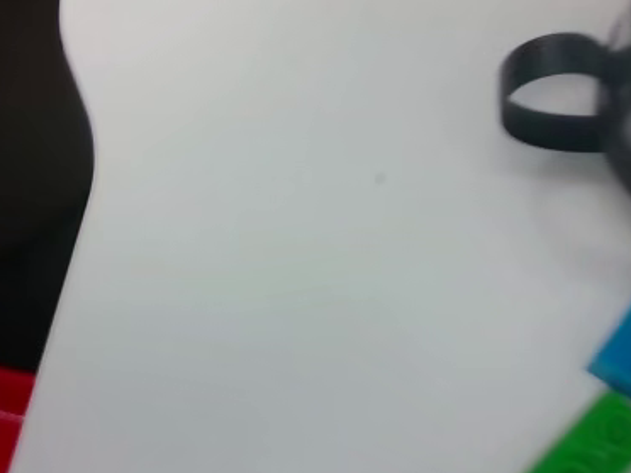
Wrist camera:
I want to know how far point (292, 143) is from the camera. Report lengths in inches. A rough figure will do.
11 in
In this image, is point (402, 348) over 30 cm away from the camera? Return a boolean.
false
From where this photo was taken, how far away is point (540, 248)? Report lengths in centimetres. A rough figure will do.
25 cm
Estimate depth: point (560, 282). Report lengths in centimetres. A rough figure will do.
25 cm
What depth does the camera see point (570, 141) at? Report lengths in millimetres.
255 mm
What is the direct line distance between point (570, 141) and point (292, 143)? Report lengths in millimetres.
68 mm
